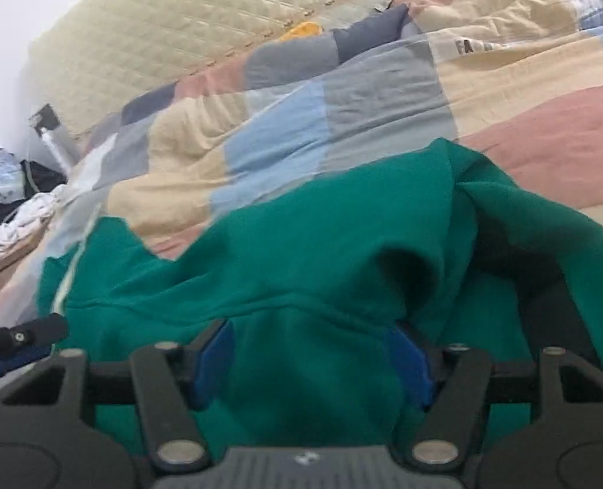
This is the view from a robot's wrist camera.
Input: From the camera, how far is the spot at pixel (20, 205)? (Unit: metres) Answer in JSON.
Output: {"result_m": 1.183}
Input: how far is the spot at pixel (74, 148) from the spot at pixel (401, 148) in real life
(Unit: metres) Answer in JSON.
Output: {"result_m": 1.198}
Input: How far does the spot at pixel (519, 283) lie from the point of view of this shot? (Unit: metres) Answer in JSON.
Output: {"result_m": 0.235}
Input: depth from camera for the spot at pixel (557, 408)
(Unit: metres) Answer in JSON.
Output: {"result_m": 0.062}
